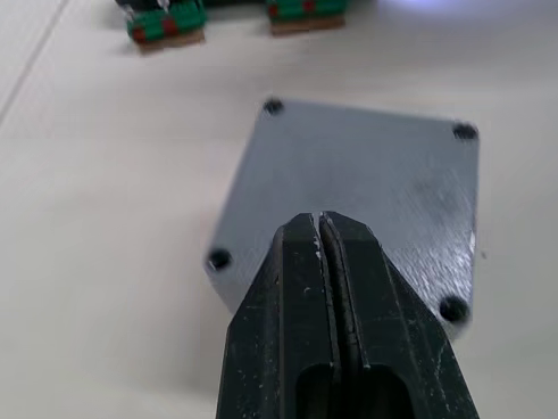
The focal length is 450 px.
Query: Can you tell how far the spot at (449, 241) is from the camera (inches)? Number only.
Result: 4.8
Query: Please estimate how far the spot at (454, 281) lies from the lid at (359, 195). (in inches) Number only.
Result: 1.4
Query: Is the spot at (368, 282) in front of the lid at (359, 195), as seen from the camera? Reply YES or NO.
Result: YES
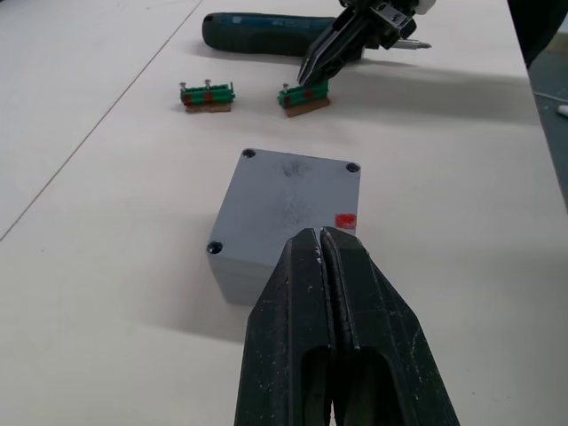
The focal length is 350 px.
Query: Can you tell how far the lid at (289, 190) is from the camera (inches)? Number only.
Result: 7.6
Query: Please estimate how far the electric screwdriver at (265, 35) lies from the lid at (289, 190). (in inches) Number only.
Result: 9.3
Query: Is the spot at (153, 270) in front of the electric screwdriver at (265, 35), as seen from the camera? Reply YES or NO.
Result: YES
